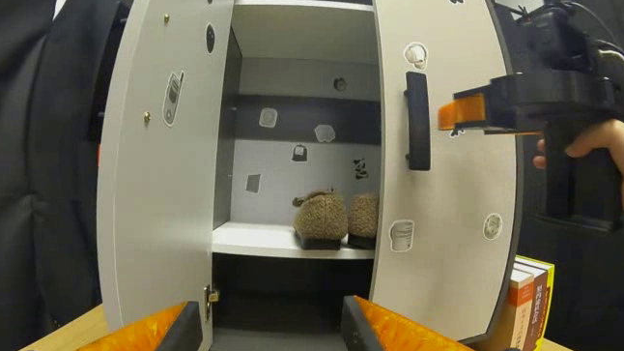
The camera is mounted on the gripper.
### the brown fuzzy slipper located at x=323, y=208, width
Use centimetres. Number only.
8.5

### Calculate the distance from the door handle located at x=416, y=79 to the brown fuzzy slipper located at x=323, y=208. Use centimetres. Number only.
26.0

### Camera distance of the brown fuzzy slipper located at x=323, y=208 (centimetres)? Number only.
46.2

